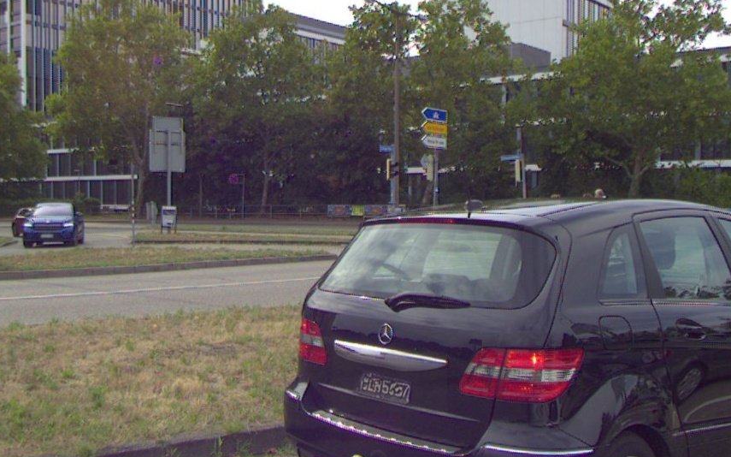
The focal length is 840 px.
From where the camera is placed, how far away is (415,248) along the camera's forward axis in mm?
4901

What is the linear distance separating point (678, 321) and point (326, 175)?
50.0 m

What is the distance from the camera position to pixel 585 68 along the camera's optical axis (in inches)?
1688

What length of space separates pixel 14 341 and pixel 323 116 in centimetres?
4741

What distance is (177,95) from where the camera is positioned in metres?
62.6

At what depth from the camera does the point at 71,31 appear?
5825cm

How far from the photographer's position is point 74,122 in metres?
62.3

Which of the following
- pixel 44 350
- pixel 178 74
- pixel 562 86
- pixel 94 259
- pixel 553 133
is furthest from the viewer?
pixel 178 74

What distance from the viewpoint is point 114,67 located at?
63546 millimetres

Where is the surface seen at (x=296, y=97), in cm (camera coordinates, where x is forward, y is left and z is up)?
(5564, 468, 836)

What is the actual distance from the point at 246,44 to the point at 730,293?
51.2m

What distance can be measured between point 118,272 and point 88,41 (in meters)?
49.8

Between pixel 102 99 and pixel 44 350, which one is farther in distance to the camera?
pixel 102 99

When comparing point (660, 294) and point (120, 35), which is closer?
point (660, 294)

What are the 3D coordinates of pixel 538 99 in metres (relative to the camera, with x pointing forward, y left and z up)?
(44.84, -8.79, 6.42)

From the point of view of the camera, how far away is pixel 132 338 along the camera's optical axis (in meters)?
7.29

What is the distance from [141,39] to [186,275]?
57.1 metres

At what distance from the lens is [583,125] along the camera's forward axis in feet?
155

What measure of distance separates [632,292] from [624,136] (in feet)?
141

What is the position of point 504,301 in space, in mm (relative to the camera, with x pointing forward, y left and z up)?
(3463, -543, -280)

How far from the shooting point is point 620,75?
42.6 metres

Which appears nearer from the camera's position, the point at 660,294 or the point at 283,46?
the point at 660,294

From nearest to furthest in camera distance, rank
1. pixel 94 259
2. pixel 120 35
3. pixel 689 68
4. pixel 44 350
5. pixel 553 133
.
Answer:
pixel 44 350
pixel 94 259
pixel 689 68
pixel 553 133
pixel 120 35
